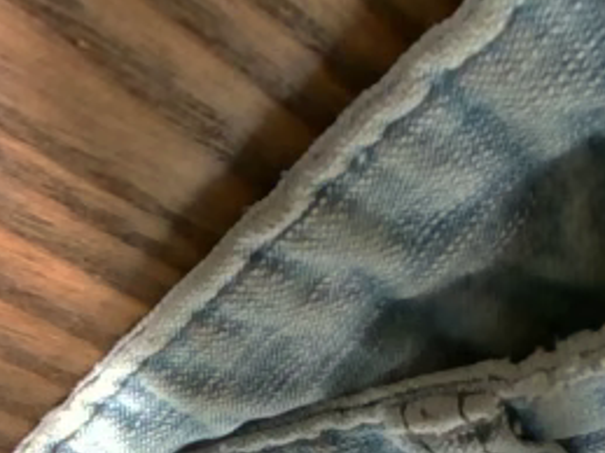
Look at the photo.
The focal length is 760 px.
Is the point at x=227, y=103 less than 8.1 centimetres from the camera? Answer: yep
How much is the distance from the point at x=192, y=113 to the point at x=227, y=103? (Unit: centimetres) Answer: 0.3 centimetres
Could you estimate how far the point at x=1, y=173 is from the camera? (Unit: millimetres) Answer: 66 millimetres
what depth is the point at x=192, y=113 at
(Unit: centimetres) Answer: 6.5 centimetres
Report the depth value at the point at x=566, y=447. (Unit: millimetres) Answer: 92 millimetres
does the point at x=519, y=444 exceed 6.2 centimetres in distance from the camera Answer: yep
